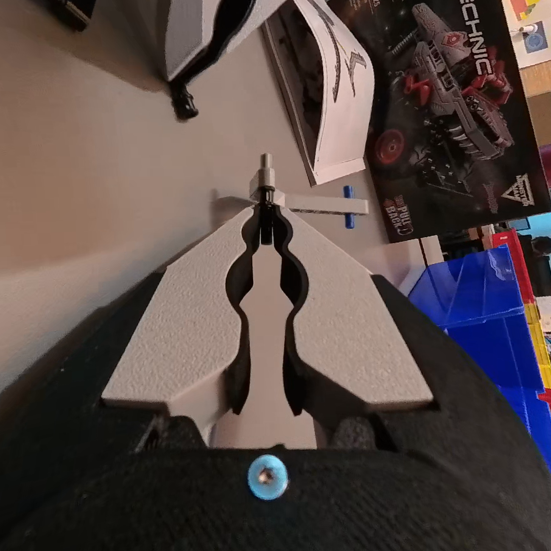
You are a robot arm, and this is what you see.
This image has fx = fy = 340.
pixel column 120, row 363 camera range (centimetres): 7
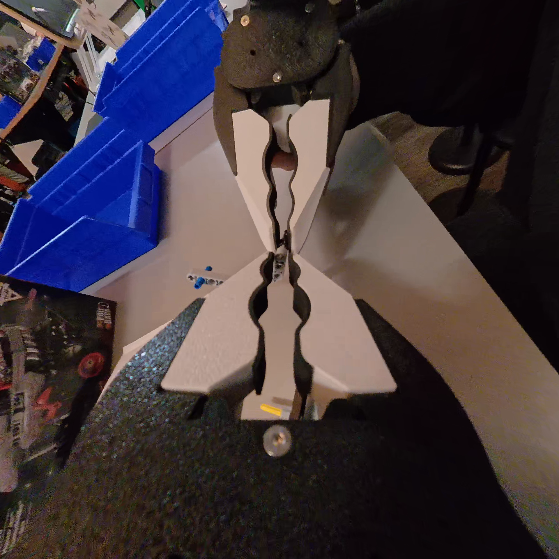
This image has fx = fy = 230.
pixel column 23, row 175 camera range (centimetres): 379
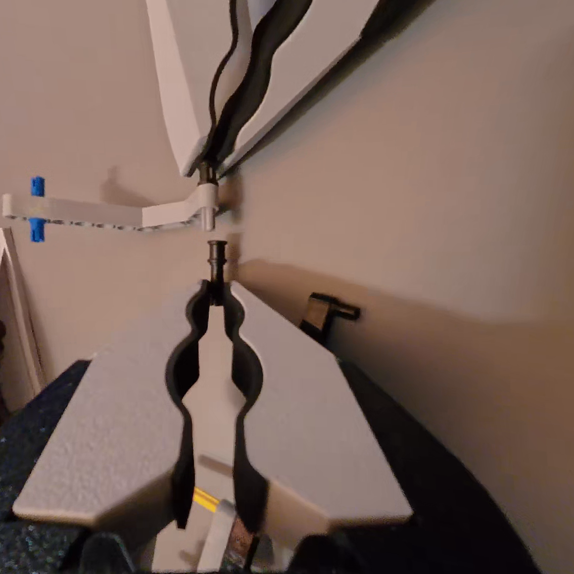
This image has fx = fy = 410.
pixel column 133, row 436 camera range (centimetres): 7
